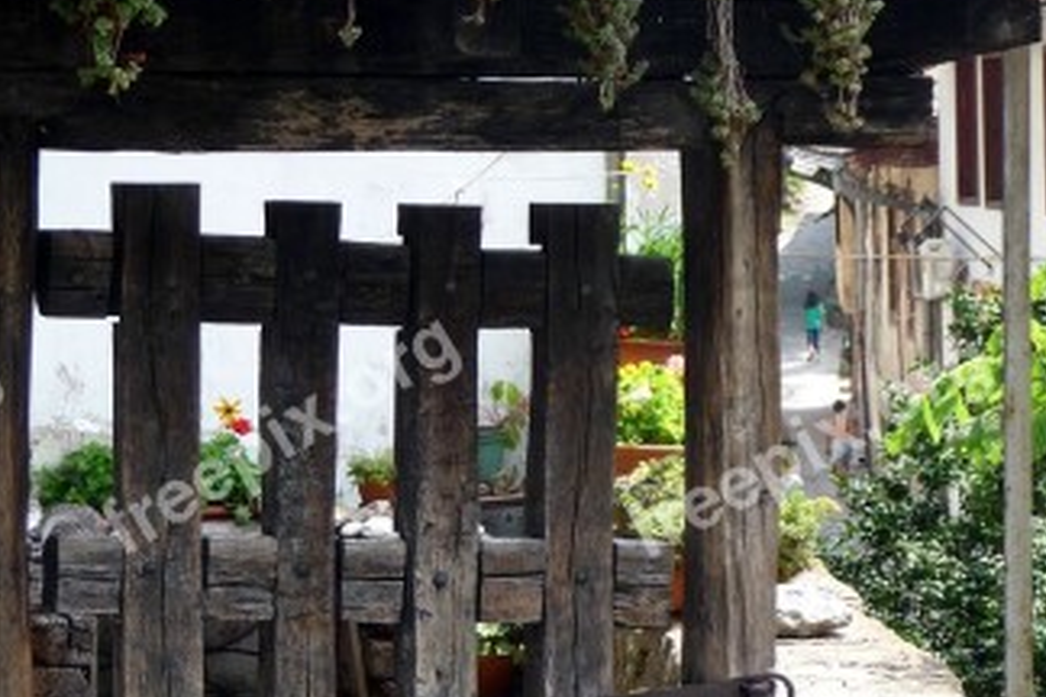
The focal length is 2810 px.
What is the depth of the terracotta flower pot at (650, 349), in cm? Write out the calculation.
Endpoints: (617, 349), (682, 348)
Actual size: about 25.8 cm
Size in pixels = sqrt((682 - 617)^2 + (349 - 348)^2) = 65 px
Depth = focal length * actual size / size in pixels = 2810 * 25.8 / 65 = 1115.4 cm
